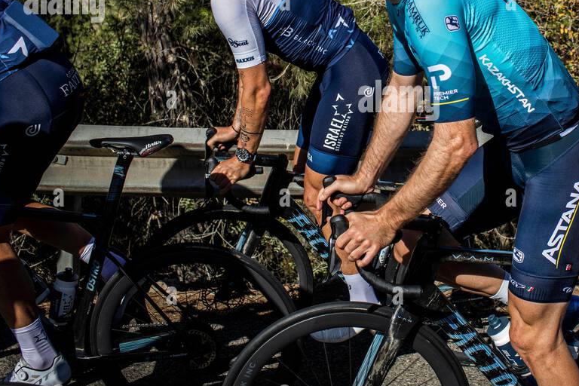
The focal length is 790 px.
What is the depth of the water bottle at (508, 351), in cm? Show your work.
Edge pixels: (498, 314), (523, 377)
Physical span: about 27.2 cm
Span in the image = sqrt((523 - 498)^2 + (377 - 314)^2) = 68 px
Depth = focal length * physical span / span in the image = 790 * 27.2 / 68 = 316.0 cm
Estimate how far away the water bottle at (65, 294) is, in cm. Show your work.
Edge pixels: (67, 267), (61, 321)
Physical span: about 24.3 cm
Span in the image = sqrt((67 - 61)^2 + (321 - 267)^2) = 54 px
Depth = focal length * physical span / span in the image = 790 * 24.3 / 54 = 355.5 cm
